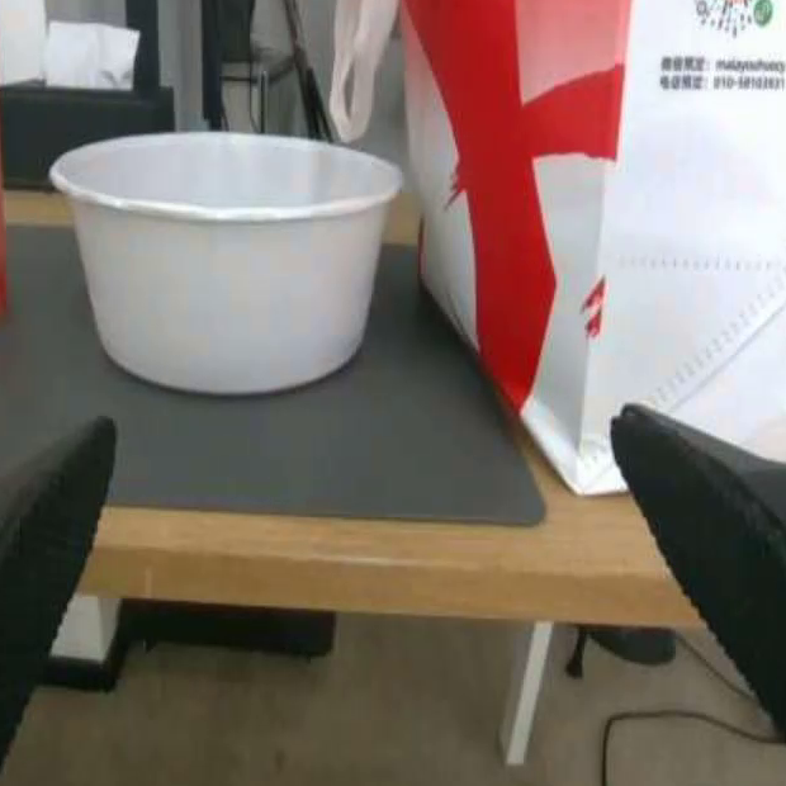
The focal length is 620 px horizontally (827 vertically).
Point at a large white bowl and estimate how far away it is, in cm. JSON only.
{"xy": [228, 246], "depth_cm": 33.2}
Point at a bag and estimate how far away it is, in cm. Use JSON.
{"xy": [663, 100], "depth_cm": 26.7}
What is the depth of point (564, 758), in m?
1.205
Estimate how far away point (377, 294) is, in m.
0.554
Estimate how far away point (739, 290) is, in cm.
29.3
